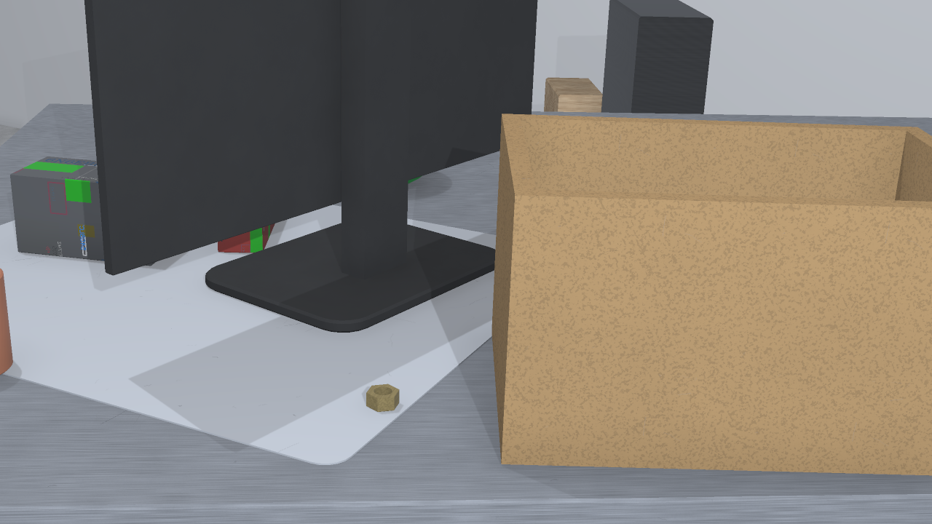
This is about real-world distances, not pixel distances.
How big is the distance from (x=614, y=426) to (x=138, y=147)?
36.1 centimetres

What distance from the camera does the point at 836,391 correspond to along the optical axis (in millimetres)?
692

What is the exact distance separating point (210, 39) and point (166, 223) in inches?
5.14

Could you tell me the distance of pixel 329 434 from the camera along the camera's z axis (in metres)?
0.734

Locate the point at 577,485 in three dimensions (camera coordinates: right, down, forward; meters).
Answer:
(0.066, 0.132, 0.689)

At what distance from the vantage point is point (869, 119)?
1640mm

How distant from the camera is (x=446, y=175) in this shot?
1.299 m

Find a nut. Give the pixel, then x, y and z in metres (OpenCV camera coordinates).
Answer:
[382,397], at (-0.054, 0.089, 0.762)

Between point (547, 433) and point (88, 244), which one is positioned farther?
point (88, 244)

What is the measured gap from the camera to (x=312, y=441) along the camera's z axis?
72.5 centimetres

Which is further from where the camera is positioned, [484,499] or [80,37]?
[80,37]

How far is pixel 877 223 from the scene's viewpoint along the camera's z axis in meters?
0.656

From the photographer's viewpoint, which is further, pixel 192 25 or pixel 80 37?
pixel 80 37

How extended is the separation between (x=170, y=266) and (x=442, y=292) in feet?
0.781

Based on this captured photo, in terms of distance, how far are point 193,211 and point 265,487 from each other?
0.239 metres

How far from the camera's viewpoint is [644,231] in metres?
0.656

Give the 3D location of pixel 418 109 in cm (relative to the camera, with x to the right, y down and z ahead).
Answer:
(-4.1, -13.2, 100.9)

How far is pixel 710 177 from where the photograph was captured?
0.840 meters
